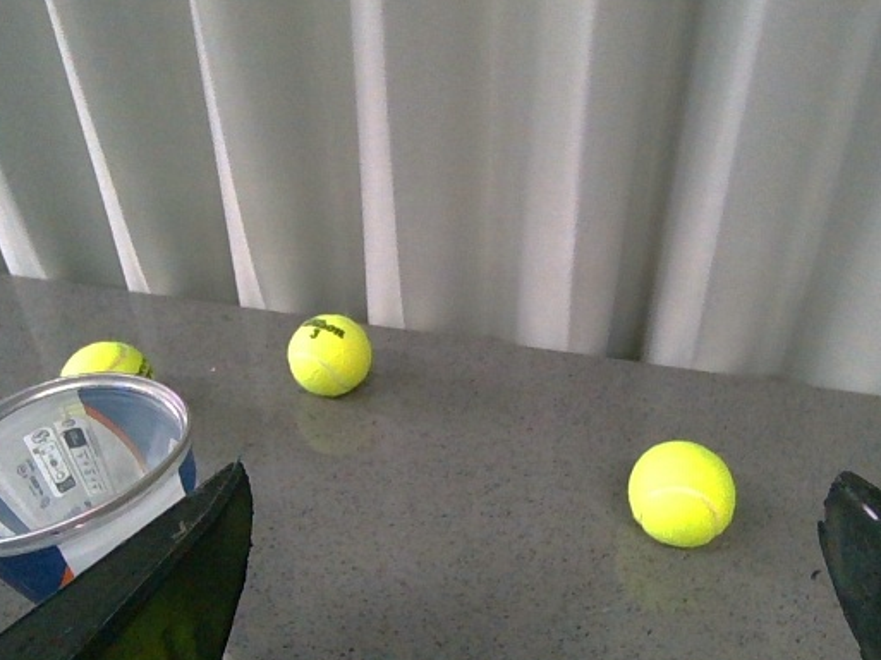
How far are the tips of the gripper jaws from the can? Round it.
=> 0.21 m
